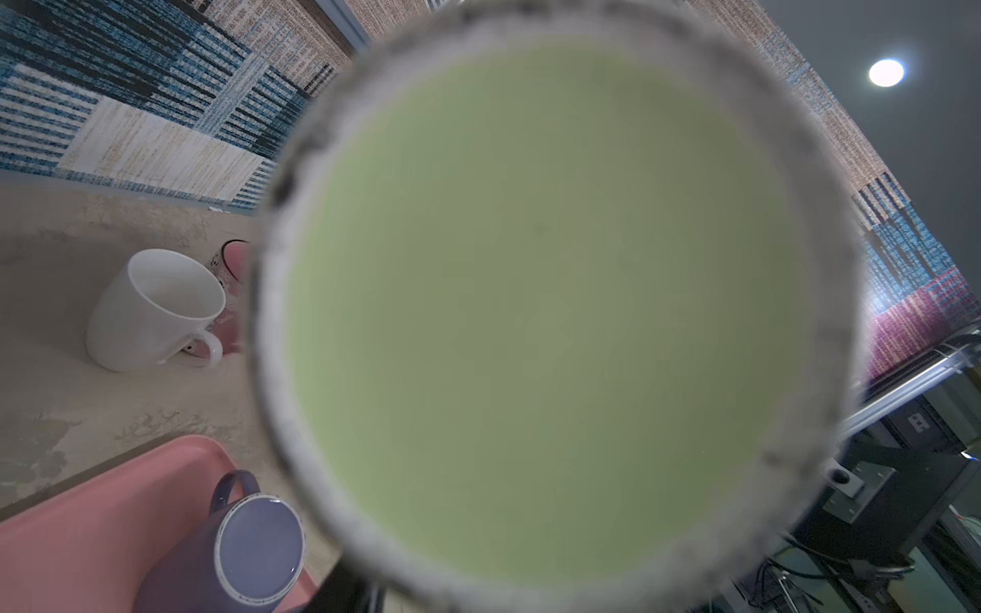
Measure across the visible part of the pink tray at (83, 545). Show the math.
Real size ≈ 8.5 cm
Edges: (89, 480), (139, 583)
Size in pixels = √((139 - 89)² + (583 - 480)²) = 114 px
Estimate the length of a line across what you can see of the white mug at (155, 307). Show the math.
Real size ≈ 10.7 cm
Edges: (155, 249), (155, 363)
Size in pixels = 363 - 249 = 114 px
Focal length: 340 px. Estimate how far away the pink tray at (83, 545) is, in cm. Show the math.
Distance = focal length · real size / size in pixels = 340 · 8.5 / 114 = 25.4 cm
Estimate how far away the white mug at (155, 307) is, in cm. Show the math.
Distance = focal length · real size / size in pixels = 340 · 10.7 / 114 = 31.9 cm
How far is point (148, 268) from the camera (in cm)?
34.5
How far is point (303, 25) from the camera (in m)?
0.51
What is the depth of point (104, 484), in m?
0.28
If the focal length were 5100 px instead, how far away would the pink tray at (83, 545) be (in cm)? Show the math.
Distance = focal length · real size / size in pixels = 5100 · 8.5 / 114 = 380.3 cm
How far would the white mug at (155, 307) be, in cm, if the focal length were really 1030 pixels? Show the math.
Distance = focal length · real size / size in pixels = 1030 · 10.7 / 114 = 96.7 cm
